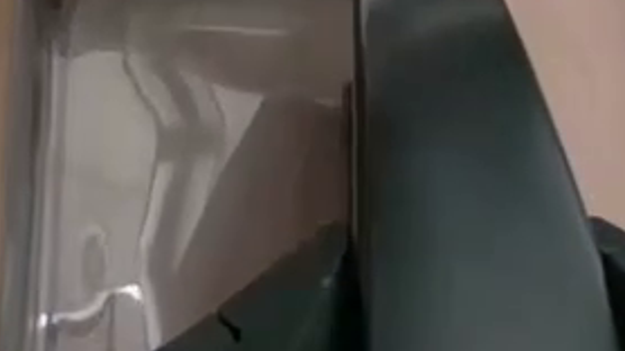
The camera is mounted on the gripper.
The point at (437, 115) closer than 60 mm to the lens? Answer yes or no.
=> No.
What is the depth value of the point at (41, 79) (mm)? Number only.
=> 199
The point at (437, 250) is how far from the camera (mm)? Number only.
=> 84
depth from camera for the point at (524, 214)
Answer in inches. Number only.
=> 3.4
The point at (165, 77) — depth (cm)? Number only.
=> 20.9
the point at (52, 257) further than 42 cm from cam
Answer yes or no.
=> No.
